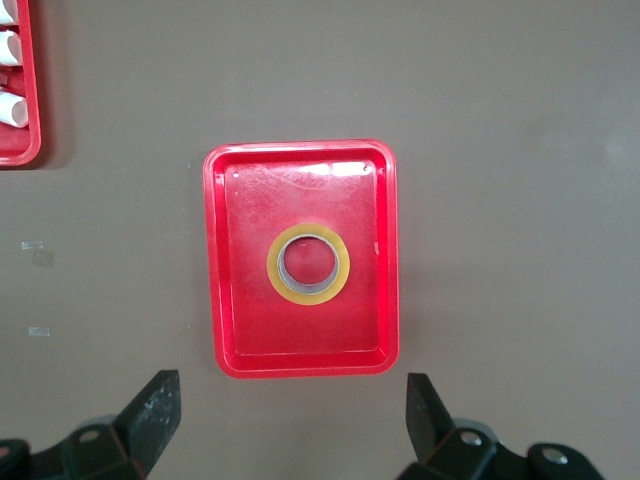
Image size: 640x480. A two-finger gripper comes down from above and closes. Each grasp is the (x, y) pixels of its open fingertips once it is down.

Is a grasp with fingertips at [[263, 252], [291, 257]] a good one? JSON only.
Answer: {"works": true}

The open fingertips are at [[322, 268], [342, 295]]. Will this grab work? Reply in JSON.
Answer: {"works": true}

